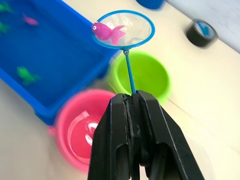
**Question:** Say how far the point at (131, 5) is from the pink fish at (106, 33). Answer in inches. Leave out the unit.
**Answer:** 15

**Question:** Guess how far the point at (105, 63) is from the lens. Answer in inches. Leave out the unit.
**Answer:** 11

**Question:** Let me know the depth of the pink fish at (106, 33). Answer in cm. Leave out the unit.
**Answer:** 19

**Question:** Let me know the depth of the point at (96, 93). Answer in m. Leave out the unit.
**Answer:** 0.25

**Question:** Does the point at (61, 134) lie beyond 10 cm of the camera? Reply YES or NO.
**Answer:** YES

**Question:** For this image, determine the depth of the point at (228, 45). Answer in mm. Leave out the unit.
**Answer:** 554

